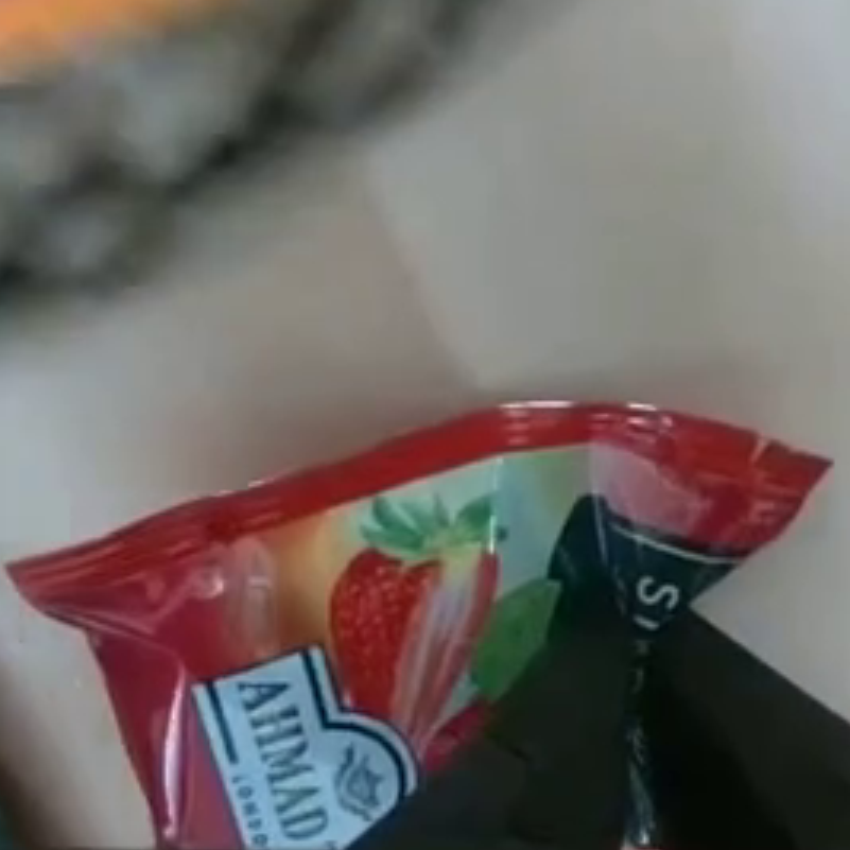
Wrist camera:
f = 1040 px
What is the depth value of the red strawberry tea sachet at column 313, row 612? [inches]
Approximately 4 inches.
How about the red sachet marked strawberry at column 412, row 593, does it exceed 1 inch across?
nope
